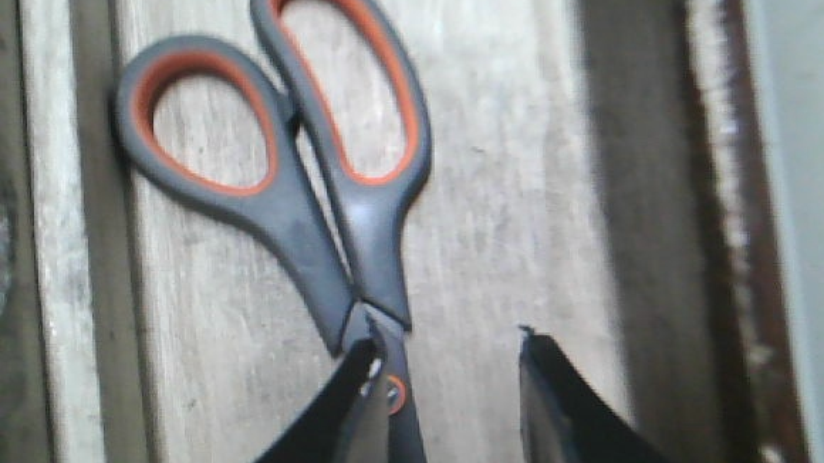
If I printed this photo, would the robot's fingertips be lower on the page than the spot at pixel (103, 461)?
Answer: no
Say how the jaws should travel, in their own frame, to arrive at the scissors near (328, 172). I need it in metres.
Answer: 0.036m left; 0.010m up; 0.086m forward
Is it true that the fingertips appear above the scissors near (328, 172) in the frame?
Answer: no
